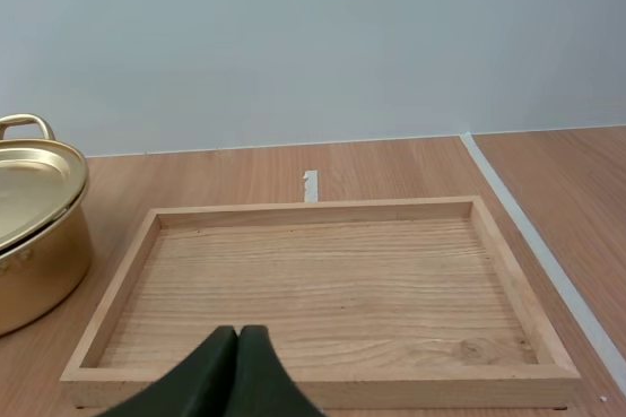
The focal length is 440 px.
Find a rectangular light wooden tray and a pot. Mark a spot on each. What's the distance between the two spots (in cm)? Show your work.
Rectangular light wooden tray: pixel (393, 303), depth ≈ 27.3 cm
Pot: pixel (7, 232), depth ≈ 26.3 cm
Gap in the image plane ≈ 24.0 cm
Depth gap = 27.3 - 26.3 = 1.0 cm
Distance = √(gap in the image plane² + depth gap²) = √(24.0² + 1.0²) = 24.0 cm
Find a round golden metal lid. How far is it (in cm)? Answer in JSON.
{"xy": [29, 179], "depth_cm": 31.5}
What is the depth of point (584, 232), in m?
0.32
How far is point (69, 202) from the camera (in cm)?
28.2
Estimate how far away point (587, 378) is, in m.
0.23
